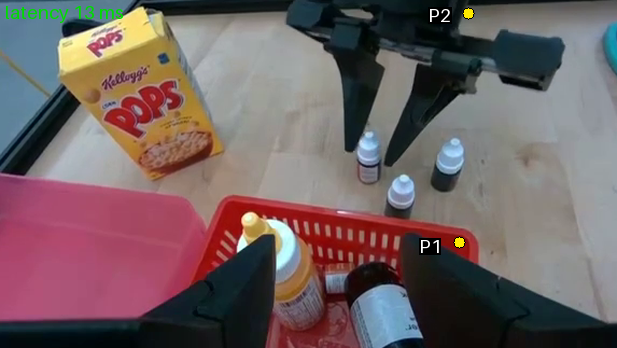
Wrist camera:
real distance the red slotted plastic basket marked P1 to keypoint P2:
31.0 centimetres
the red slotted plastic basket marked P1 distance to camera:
18.6 centimetres
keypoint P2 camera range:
38.9 centimetres
